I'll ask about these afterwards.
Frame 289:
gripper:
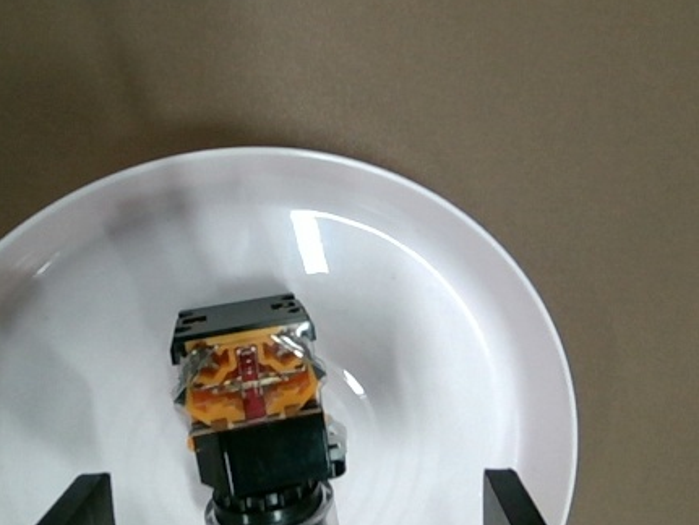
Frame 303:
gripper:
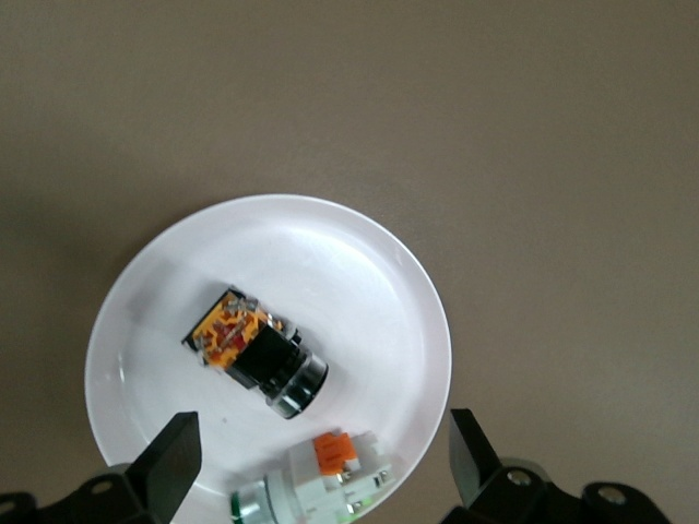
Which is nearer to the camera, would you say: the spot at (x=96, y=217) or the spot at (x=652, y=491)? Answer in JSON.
{"estimate": "spot at (x=96, y=217)"}
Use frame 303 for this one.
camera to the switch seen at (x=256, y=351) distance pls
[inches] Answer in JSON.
{"estimate_in": 7.9}
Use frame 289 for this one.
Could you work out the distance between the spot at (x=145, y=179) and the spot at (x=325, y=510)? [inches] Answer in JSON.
{"estimate_in": 3.7}
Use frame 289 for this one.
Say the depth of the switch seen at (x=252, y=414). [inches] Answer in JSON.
{"estimate_in": 5.9}
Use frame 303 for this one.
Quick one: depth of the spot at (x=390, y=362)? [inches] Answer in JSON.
{"estimate_in": 9.6}
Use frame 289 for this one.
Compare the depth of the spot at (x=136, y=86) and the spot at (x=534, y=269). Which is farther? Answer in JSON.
{"estimate": "spot at (x=534, y=269)"}
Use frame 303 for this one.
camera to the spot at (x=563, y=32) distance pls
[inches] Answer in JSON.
{"estimate_in": 10.1}
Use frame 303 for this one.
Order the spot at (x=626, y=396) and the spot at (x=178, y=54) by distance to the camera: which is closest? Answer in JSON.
{"estimate": "spot at (x=178, y=54)"}
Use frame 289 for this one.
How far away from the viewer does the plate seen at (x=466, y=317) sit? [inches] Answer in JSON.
{"estimate_in": 7.3}
